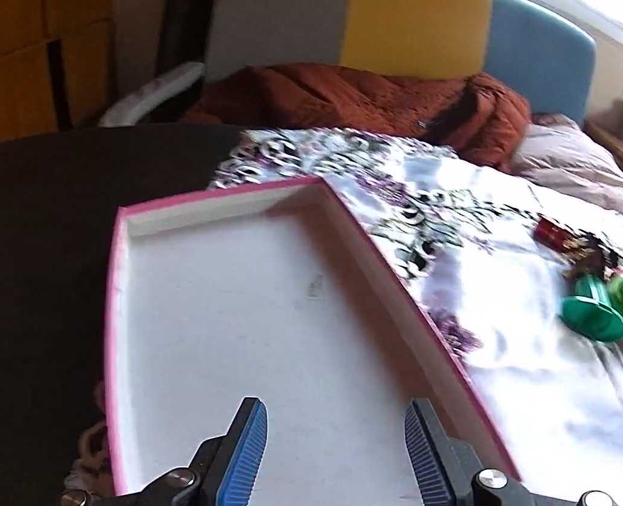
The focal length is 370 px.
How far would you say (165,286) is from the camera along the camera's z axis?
0.867 feet

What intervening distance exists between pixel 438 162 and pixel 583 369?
12.84 inches

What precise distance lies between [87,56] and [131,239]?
113.4cm

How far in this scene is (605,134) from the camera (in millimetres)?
970

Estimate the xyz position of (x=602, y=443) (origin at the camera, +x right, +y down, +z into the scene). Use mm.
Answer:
(210, 129, 181)

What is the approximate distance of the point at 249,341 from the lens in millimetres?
231

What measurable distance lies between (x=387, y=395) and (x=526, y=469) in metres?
0.10

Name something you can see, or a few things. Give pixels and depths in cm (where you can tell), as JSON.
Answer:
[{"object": "dark table", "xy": [10, 247]}, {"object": "flowered cloth", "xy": [525, 369], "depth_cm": 22.9}]

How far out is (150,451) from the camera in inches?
6.66

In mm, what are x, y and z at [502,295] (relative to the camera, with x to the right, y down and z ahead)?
(163, 33, 288)

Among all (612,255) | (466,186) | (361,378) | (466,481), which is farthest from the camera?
(466,186)

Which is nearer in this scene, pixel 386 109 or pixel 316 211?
pixel 316 211

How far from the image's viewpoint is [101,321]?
0.24 metres

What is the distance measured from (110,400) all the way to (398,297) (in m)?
0.19

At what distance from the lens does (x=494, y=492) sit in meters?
0.06

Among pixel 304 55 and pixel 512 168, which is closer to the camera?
pixel 512 168

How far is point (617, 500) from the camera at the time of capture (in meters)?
0.14

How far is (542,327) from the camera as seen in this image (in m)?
0.27
